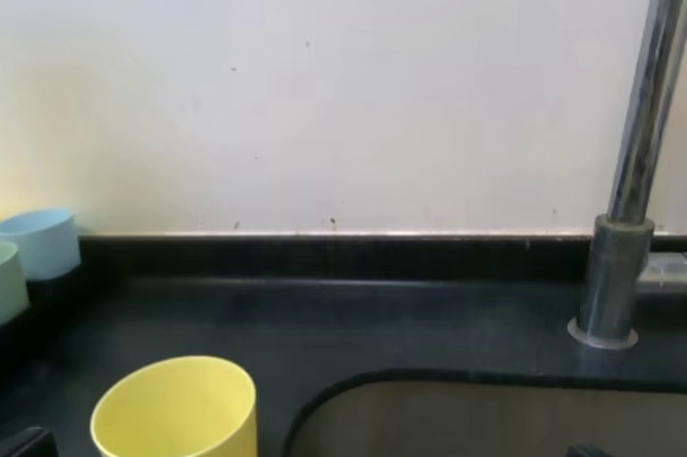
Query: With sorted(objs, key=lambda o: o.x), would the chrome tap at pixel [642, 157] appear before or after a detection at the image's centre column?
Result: After
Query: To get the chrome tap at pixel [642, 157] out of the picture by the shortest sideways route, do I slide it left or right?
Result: Right
